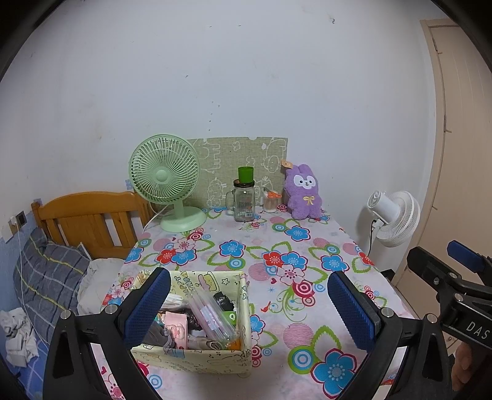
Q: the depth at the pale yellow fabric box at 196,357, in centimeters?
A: The pale yellow fabric box at 196,357 sits about 17.6 centimeters away.
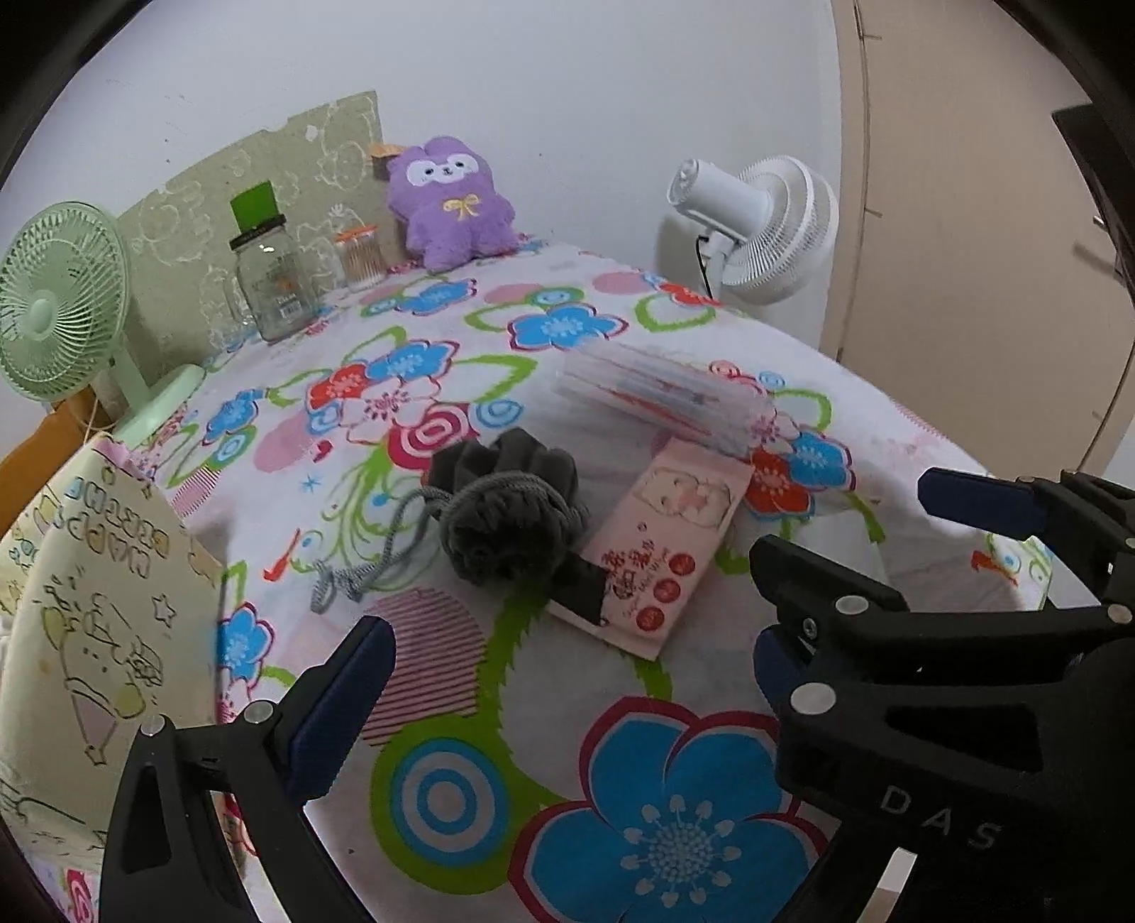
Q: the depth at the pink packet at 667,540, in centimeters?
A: The pink packet at 667,540 sits about 14.5 centimeters away.
